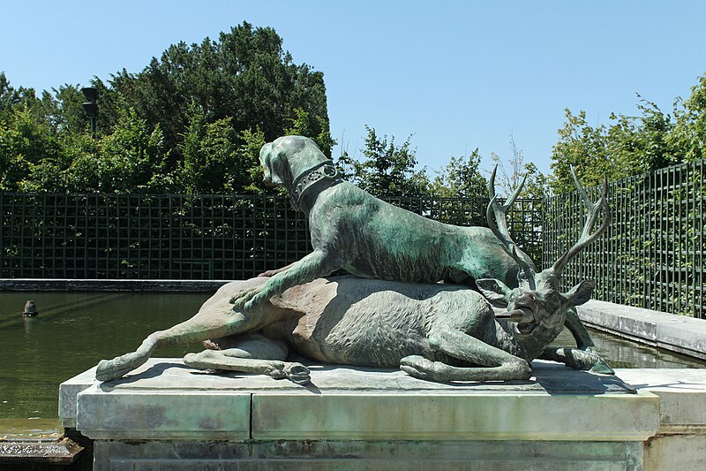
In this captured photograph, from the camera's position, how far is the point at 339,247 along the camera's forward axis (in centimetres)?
366

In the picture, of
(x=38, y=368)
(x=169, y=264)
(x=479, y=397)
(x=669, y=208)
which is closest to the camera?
(x=479, y=397)

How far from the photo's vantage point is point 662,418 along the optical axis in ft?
10.9

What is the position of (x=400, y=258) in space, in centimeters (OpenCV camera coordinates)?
(25, 12, 370)

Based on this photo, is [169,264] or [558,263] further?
[169,264]

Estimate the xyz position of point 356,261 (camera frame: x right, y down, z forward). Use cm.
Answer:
(2, 14, 372)

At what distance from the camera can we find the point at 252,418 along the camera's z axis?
10.1 feet

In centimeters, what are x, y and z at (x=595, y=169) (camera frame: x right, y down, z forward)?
(611, -167, 1756)

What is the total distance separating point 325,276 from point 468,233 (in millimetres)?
819

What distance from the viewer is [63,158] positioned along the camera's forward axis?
1766cm

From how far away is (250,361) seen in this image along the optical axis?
3.42 metres

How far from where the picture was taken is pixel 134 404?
3.07 meters

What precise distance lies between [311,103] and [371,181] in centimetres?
1053

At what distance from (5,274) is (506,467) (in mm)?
16146

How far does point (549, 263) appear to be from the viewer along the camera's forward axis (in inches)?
596

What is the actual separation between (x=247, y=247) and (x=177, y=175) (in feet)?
10.7

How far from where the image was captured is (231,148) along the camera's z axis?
18281 millimetres

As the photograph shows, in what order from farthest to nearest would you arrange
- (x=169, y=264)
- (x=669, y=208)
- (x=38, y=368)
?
(x=169, y=264) > (x=669, y=208) > (x=38, y=368)

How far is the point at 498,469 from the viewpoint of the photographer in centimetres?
308

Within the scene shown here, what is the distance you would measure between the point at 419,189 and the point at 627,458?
54.3 feet

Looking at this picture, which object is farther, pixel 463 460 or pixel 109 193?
pixel 109 193

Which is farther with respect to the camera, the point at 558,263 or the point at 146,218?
the point at 146,218

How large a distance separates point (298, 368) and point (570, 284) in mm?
11393
